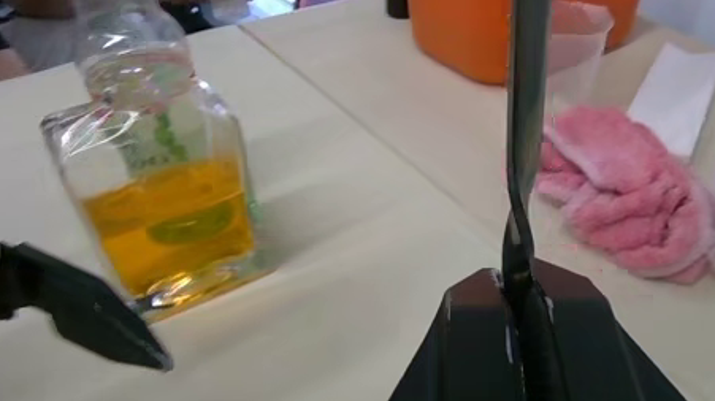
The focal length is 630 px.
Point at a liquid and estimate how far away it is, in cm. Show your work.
Location: (173, 229)
Endpoints: (108, 256), (248, 214)
Span in pixels = sqrt((248 - 108)^2 + (256 - 214)^2) = 146 px
True span ≈ 7.5 cm
Depth = focal length * true span / span in pixels = 630 * 7.5 / 146 = 32.4 cm
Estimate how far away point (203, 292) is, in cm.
36.7
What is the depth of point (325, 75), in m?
0.591
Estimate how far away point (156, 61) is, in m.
0.319
